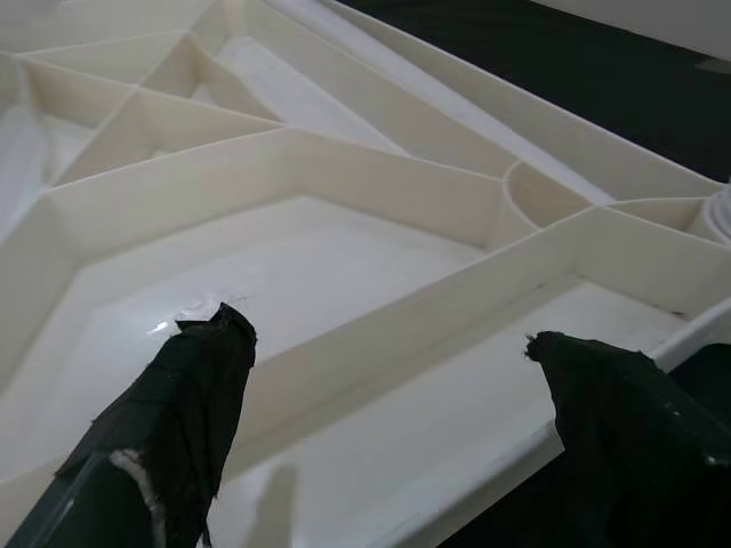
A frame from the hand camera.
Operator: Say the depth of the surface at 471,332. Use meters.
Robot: 0.176
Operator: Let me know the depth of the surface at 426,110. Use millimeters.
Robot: 255
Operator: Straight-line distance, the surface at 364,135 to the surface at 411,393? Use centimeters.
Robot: 17.0
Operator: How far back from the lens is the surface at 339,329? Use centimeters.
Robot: 15.0
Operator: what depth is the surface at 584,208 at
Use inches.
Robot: 7.5
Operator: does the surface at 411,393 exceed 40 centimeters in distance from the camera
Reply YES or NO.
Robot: NO
